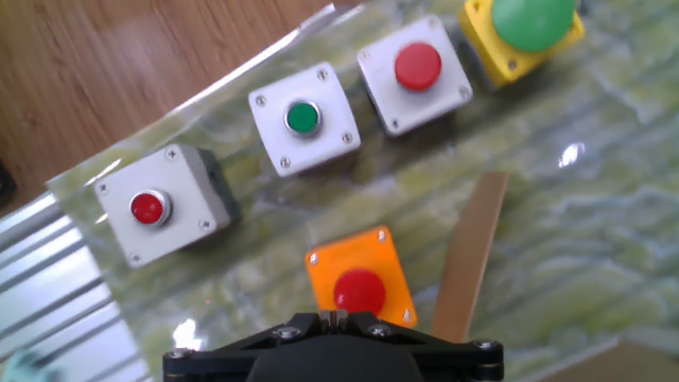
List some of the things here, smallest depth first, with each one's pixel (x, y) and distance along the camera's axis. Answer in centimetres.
yellow push button box: [510, 38], 35.8 cm
orange push button box: [362, 272], 36.2 cm
brown cardboard strip: [471, 241], 38.8 cm

